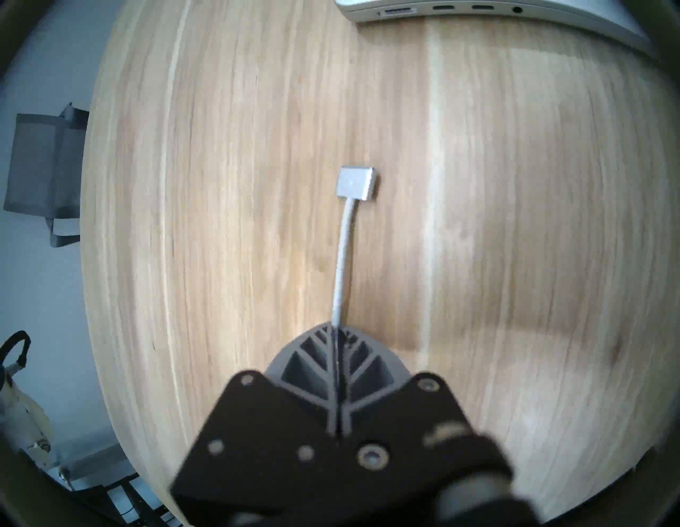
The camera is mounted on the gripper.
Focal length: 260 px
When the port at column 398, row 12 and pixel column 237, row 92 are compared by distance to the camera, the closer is the port at column 398, row 12.
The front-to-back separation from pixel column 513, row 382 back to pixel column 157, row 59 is 4.3 inches.
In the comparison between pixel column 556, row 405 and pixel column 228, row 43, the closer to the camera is pixel column 556, row 405.
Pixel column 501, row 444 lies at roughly 3.5 inches from the camera.
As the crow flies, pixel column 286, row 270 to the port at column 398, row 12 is 4.9 inches.
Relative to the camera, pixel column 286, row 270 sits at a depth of 5.2 inches.
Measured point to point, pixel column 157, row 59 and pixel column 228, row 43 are 4.6 inches apart.
